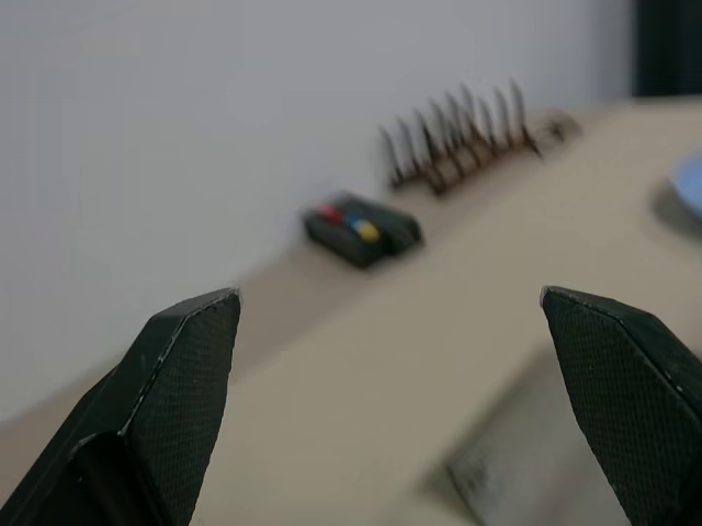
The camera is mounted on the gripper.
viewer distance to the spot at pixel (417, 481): 10in
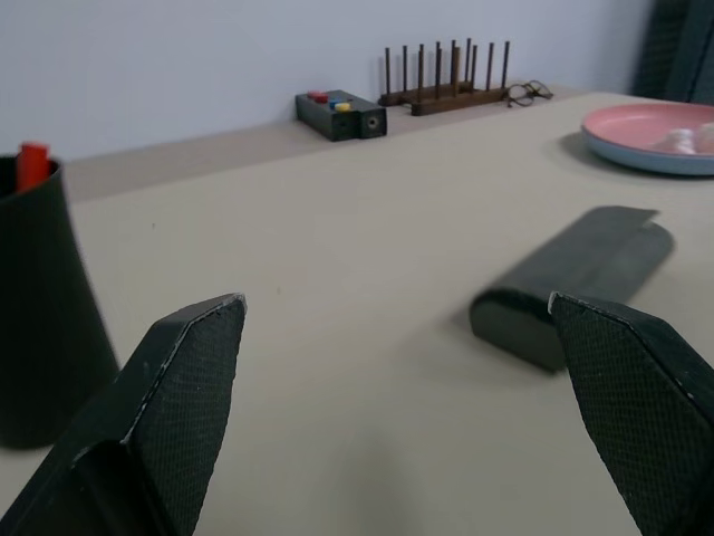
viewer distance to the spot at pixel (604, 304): 3in
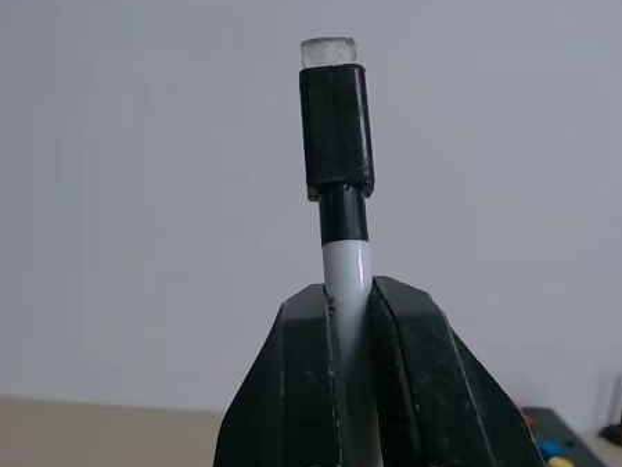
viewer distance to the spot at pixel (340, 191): 4in
